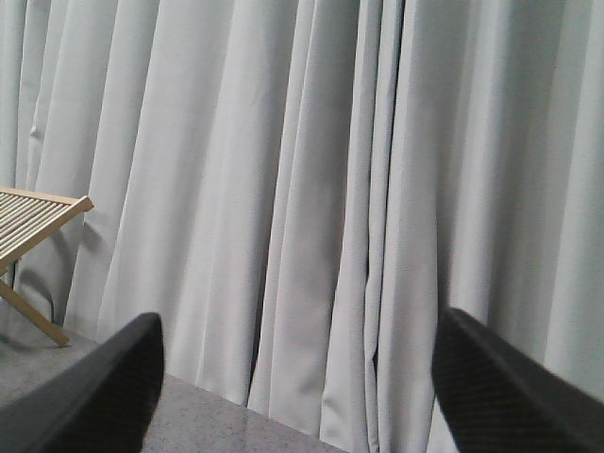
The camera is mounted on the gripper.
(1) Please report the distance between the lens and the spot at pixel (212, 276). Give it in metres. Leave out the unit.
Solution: 0.728
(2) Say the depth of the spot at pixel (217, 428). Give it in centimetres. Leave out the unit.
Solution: 60.4
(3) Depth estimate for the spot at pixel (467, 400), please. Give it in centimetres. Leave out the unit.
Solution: 9.7
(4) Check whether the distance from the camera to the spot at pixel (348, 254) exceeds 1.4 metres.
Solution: No
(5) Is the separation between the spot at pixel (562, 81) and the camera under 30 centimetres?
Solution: No
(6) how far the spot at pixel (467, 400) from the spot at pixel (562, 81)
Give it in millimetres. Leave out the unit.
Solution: 516
